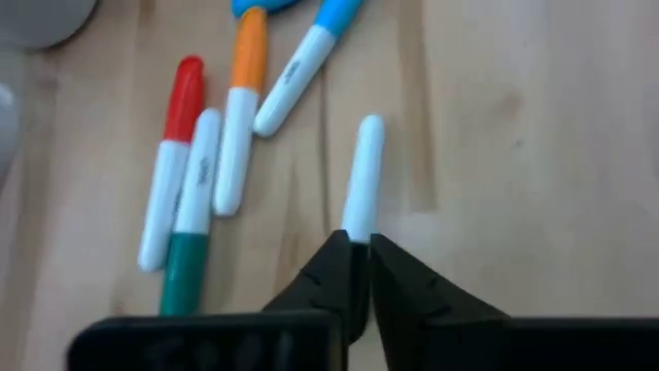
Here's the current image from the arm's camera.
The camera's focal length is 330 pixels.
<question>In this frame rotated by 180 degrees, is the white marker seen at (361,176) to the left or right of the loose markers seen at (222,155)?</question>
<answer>Left.</answer>
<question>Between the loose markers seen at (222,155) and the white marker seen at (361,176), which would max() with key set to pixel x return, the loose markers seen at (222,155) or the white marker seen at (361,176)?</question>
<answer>The white marker.</answer>
